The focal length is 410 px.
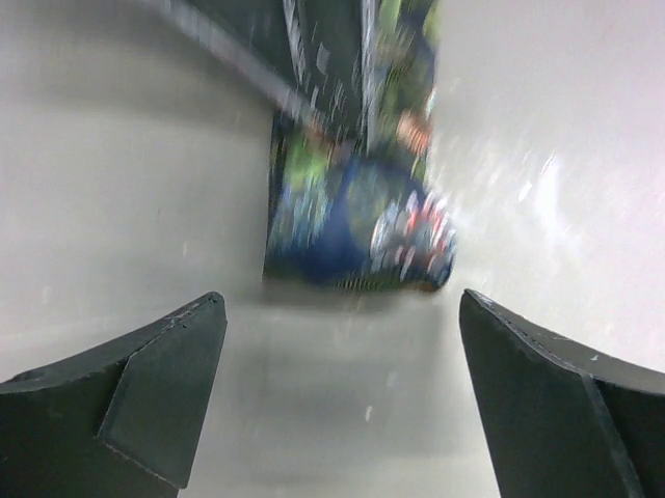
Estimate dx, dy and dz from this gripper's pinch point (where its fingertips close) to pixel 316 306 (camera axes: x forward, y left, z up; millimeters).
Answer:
(10, 9, -3)

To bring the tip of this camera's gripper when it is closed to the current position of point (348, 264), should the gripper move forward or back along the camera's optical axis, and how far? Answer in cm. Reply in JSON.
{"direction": "back", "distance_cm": 2.4}

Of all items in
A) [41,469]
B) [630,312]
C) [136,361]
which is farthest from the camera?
[630,312]

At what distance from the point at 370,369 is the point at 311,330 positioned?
0.028 metres

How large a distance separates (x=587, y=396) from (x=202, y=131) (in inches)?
5.90

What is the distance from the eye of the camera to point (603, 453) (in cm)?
6.6

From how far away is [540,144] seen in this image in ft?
0.558

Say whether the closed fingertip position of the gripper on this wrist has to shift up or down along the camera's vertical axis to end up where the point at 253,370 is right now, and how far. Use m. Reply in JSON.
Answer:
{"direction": "down", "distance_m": 0.028}

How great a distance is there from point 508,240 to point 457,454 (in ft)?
0.294

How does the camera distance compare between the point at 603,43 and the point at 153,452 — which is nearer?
the point at 153,452

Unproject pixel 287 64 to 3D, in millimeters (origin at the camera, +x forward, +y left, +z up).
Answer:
(129, 16, 59)

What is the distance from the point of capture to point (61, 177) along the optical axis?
153 millimetres

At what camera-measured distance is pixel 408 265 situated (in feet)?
0.415

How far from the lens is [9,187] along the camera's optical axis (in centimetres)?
15.1

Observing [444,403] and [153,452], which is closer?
[153,452]

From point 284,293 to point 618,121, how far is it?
0.527ft

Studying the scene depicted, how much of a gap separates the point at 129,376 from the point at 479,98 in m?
0.161

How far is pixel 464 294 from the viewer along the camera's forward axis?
0.145 meters

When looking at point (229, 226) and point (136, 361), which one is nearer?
point (136, 361)

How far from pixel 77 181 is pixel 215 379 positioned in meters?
0.093

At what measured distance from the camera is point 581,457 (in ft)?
0.236

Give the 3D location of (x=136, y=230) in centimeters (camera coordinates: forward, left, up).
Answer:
(15.5, 7.7, 0.7)

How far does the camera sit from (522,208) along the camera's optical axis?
0.168 m

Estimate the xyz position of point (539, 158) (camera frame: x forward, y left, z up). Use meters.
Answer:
(0.170, -0.085, 0.039)

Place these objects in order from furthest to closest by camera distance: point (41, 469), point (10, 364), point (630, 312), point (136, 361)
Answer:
point (630, 312) → point (10, 364) → point (136, 361) → point (41, 469)

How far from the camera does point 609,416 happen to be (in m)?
0.064

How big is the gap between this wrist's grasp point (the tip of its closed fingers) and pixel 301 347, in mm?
26
